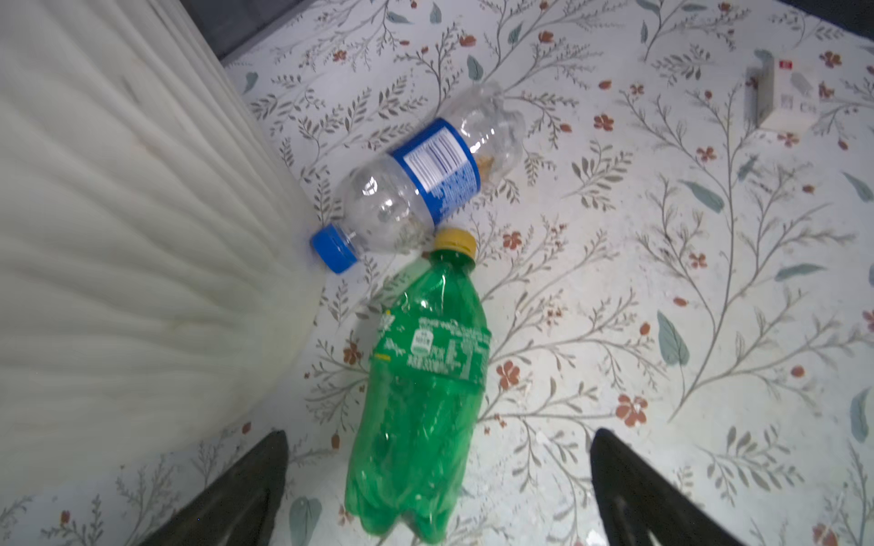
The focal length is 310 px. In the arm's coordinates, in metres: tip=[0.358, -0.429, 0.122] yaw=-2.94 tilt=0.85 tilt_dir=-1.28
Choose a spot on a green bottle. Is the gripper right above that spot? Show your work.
Green bottle: at (426, 378)
Where the gripper would land: (446, 433)
Gap right in the image ≈ -0.010 m
Gap up in the image ≈ 0.023 m
Image right, in the arm's axes = (cos(yaw), sin(yaw)) = (cos(-2.94), sin(-2.94)) = (-0.980, -0.200)
Image up, in the arm's axes = (-sin(yaw), cos(yaw)) = (0.200, -0.980)
Move = gap right × image right + gap up × image up = -0.010 × (-0.980, -0.200) + 0.023 × (0.200, -0.980) = (0.014, -0.021) m
New position = tip + move = (0.358, -0.429) + (0.014, -0.021) = (0.372, -0.450) m
Length of the move = √(0.014² + (-0.021)²) = 0.025 m
Lined up (within 0.02 m)? 0.025 ≥ 0.02, so no
